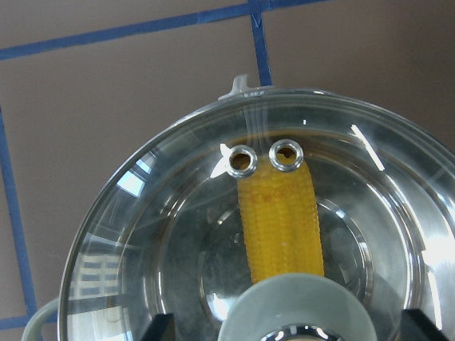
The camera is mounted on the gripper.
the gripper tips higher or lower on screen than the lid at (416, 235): Lower.
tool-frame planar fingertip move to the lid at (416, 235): Right: 9 centimeters; up: 2 centimeters.
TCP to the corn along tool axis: 7 centimeters.
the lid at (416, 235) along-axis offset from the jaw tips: 8 centimeters.
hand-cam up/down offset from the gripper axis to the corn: Up: 4 centimeters.
